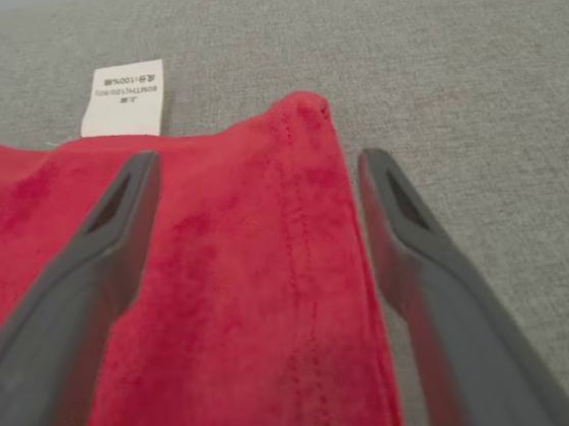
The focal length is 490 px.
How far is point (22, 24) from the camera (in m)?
0.27
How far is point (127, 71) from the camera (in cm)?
19.2
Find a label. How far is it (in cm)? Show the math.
Position in the image: (125, 97)
Opposite edges: (89, 99), (163, 97)
Apparent size = √((163 − 89)² + (99 − 97)²) = 74 px
Real size ≈ 2.8 cm
Distance = focal length × real size / apparent size = 490 × 2.8 / 74 = 18.5 cm
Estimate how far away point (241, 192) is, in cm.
14.9
